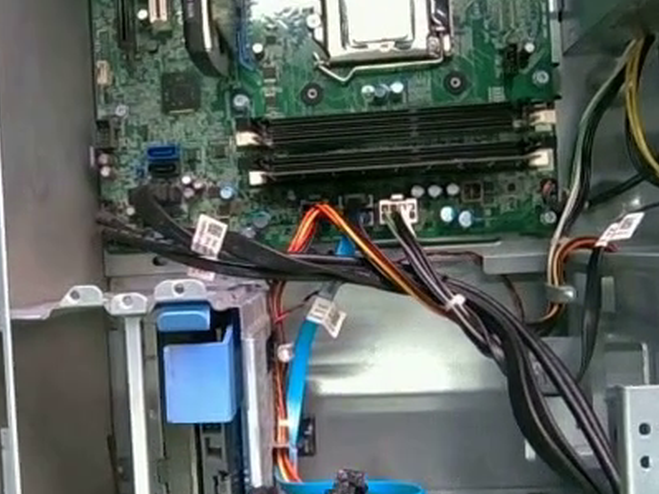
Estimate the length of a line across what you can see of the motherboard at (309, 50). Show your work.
Actual size: about 24.5 cm
Endpoints: (94, 50), (552, 50)
Apparent size = 552 - 94 = 458 px
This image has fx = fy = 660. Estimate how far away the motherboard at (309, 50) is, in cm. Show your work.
Distance = focal length * actual size / apparent size = 660 * 24.5 / 458 = 35.3 cm
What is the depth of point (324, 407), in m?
0.37
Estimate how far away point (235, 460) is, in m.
0.23
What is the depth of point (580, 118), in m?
0.34
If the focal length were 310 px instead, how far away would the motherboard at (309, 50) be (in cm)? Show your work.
Distance = focal length * actual size / apparent size = 310 * 24.5 / 458 = 16.6 cm
